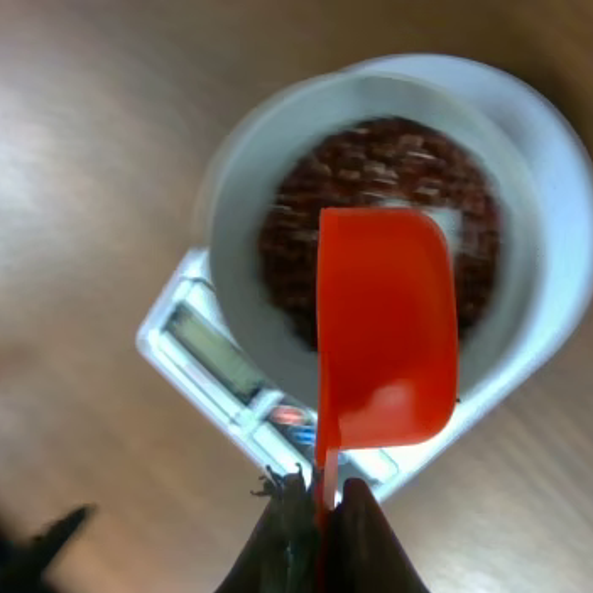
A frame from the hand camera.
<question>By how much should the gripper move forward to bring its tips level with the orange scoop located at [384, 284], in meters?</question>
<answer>Around 0.024 m</answer>
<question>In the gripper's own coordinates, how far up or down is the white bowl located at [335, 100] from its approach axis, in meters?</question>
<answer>Up: 0.056 m</answer>
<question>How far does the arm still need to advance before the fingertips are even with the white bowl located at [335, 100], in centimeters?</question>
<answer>Around 12.8 cm</answer>
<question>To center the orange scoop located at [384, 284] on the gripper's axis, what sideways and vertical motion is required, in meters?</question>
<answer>Right: 0.010 m; up: 0.031 m</answer>
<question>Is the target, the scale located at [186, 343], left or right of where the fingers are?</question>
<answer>Left</answer>
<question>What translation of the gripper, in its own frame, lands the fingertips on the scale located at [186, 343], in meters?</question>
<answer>Left: 0.080 m; down: 0.072 m; forward: 0.188 m</answer>
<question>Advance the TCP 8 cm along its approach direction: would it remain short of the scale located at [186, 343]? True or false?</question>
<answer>True</answer>
